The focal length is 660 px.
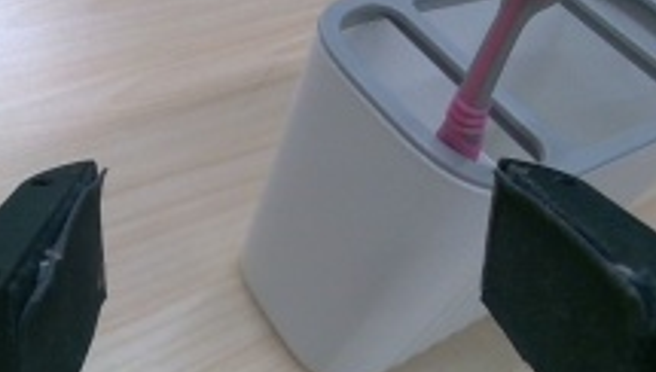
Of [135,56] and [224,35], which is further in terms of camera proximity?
[224,35]

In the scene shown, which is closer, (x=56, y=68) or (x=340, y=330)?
(x=340, y=330)

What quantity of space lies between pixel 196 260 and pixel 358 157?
10.1cm

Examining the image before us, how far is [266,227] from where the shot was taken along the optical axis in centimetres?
22.4

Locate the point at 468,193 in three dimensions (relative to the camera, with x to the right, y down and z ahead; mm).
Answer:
(31, 2, 157)

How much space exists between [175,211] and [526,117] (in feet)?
0.464

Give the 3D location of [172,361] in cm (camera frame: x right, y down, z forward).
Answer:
(-5.3, 5.9, 22.0)

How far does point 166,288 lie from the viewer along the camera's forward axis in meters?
0.237

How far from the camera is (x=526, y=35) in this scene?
26.2 cm

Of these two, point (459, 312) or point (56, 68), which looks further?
point (56, 68)

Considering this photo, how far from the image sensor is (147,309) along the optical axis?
22.9 centimetres

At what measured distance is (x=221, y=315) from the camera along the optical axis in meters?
0.238

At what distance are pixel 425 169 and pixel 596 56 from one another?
0.386 feet

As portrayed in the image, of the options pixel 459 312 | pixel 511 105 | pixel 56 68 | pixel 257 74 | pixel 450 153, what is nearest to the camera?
pixel 450 153

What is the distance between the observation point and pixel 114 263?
23.6 centimetres

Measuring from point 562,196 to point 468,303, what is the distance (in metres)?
0.137

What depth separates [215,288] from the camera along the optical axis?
0.803 feet

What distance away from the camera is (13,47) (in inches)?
11.52

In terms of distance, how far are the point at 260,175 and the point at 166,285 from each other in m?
0.073

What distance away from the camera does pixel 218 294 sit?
0.797ft

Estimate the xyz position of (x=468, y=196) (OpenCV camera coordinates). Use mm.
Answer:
(31, 2, 158)

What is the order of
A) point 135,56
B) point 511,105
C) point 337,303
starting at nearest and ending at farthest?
point 511,105
point 337,303
point 135,56

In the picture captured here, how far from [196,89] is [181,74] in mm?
12
